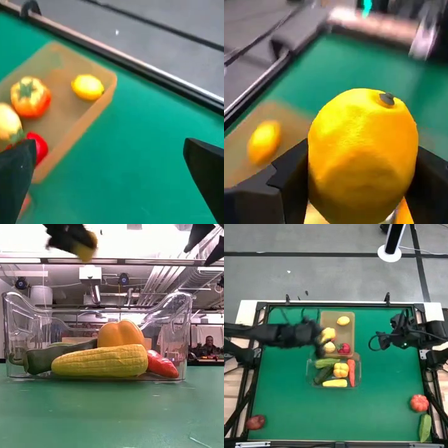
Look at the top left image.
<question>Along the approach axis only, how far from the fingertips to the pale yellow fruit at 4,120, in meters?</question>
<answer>0.246</answer>
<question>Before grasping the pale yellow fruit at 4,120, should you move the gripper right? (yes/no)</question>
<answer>no</answer>
